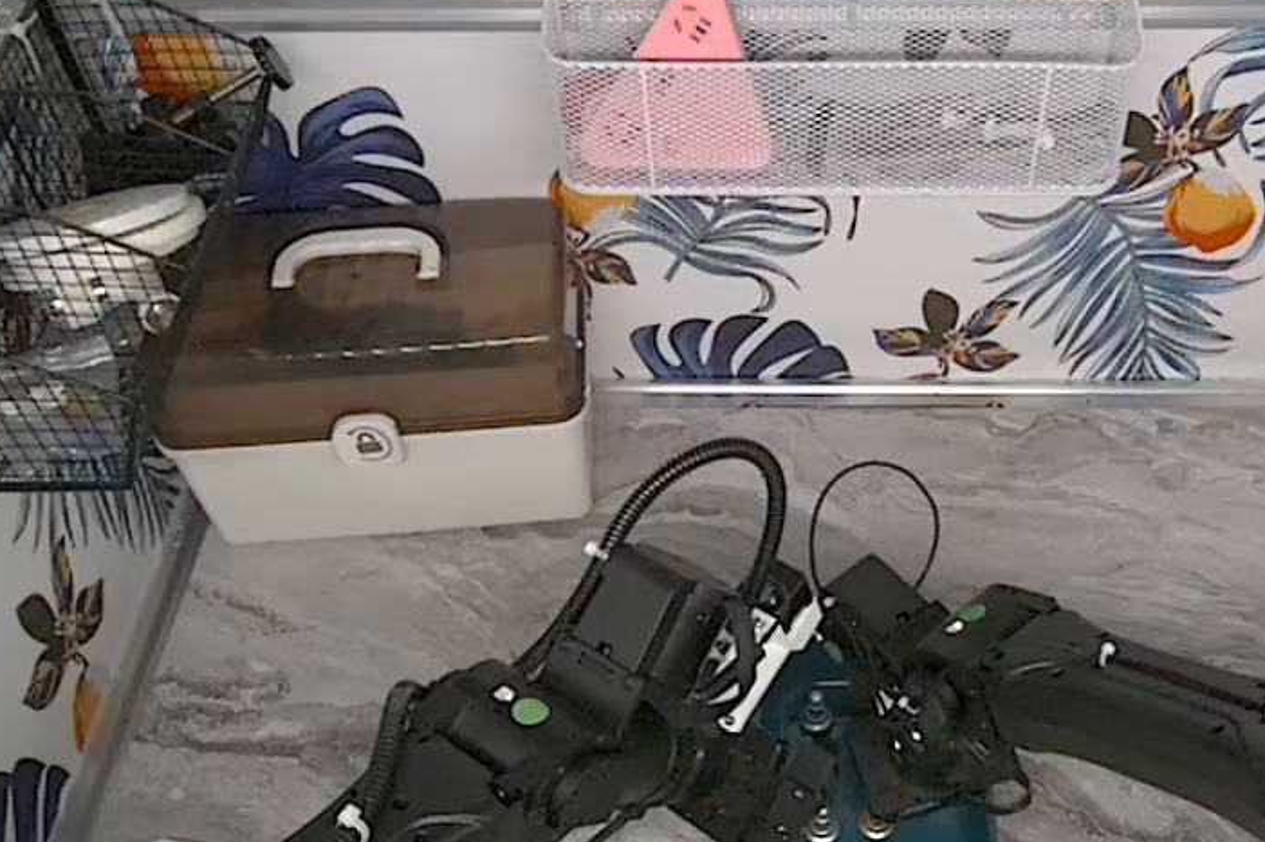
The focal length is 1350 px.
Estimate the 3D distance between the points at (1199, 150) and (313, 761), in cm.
83.6
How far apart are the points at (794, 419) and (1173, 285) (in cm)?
35.6
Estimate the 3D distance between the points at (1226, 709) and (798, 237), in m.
0.682
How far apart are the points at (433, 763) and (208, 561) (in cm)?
68.4
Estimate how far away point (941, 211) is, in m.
1.134
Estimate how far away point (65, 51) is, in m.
0.960
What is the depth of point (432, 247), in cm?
104.0
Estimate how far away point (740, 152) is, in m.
0.919
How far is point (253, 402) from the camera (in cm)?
102.3
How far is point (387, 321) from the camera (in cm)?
103.2
